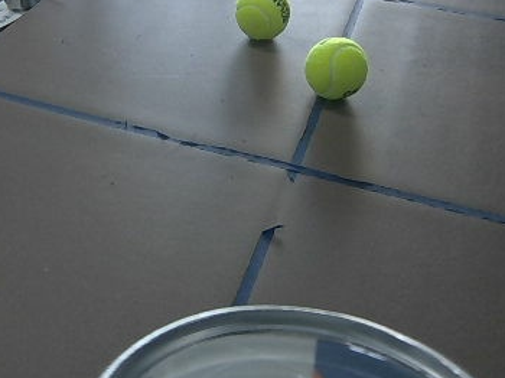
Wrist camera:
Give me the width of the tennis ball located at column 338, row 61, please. Roughly 65 millimetres.
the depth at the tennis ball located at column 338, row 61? Roughly 703 millimetres.
